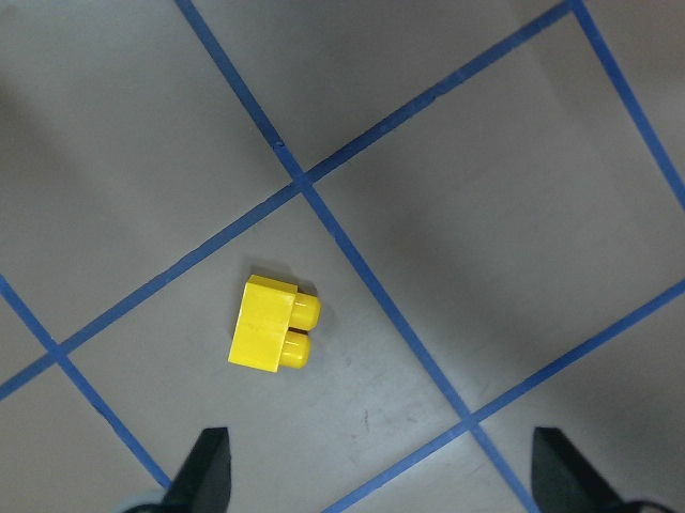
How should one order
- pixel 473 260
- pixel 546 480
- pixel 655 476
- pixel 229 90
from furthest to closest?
pixel 655 476 > pixel 473 260 > pixel 229 90 > pixel 546 480

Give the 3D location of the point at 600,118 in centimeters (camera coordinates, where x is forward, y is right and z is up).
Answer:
(37.5, 19.4, 10.7)

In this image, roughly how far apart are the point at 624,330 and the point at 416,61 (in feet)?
0.889

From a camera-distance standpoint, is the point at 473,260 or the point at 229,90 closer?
the point at 229,90

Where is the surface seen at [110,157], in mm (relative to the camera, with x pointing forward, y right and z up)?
(371, -175, 76)

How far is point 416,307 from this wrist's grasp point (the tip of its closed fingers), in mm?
240

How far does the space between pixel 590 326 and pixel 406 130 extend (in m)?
0.217

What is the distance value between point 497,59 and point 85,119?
1.010ft

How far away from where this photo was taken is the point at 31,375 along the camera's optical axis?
396 millimetres

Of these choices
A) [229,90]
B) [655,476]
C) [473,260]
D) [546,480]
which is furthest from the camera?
[655,476]

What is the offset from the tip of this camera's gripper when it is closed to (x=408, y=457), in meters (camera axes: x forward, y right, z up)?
(0.255, 0.040, -0.110)

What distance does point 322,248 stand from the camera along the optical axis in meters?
0.386

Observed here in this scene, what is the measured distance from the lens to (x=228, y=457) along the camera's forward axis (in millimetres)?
146

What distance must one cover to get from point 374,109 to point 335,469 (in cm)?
29.4

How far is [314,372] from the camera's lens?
40.2cm

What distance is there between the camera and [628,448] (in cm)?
42.0

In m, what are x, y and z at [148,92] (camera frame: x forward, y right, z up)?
(0.365, -0.145, 0.122)

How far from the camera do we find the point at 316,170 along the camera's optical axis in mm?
377

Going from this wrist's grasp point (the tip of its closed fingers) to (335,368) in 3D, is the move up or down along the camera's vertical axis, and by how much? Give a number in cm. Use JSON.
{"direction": "down", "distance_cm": 3.1}

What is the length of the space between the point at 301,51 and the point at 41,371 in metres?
0.323

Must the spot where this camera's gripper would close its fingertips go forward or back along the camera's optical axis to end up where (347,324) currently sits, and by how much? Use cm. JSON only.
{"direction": "forward", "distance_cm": 23.6}

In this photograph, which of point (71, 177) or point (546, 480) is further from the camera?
point (71, 177)

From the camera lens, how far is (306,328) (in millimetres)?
371

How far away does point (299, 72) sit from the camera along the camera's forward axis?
14.36 inches

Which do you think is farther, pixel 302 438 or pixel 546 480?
pixel 302 438

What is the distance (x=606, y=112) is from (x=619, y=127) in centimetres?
1.5

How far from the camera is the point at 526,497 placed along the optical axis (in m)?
0.425
